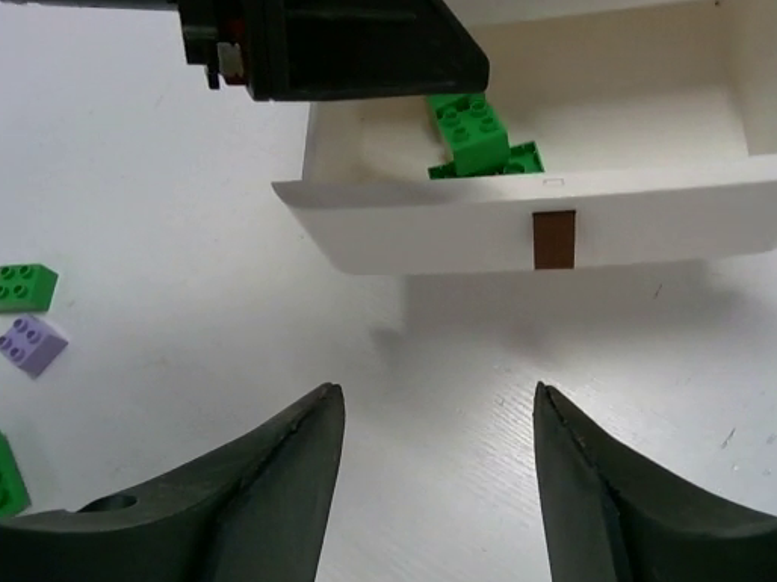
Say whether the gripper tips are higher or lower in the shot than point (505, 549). In the shot, the gripper tips appear higher than point (505, 549).
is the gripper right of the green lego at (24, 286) Yes
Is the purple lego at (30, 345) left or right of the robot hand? I'd say left.
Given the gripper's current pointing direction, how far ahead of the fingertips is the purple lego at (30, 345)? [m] I'd say 0.178 m.
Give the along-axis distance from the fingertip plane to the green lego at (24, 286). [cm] Roughly 22.3 cm ahead of the tips.
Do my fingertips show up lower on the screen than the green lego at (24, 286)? Yes.
